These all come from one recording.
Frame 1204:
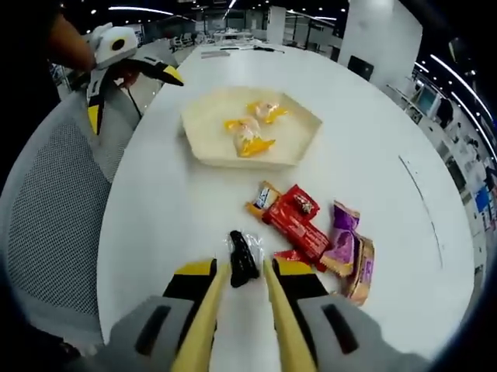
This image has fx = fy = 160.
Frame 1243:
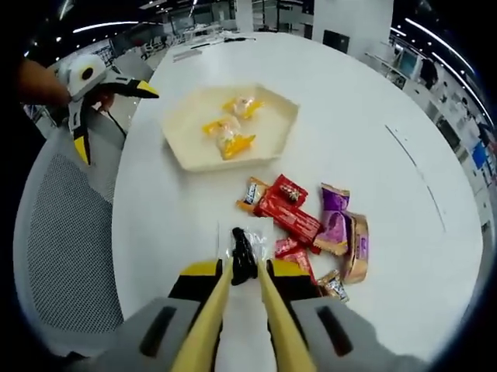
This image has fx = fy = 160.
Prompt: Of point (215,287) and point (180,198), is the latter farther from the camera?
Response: yes

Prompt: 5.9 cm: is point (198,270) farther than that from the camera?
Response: yes

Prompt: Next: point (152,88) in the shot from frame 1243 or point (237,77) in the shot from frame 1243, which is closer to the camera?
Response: point (152,88) in the shot from frame 1243

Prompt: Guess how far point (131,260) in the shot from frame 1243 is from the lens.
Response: 15.8 cm

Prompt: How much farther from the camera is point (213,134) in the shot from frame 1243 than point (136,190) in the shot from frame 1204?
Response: 4.4 cm

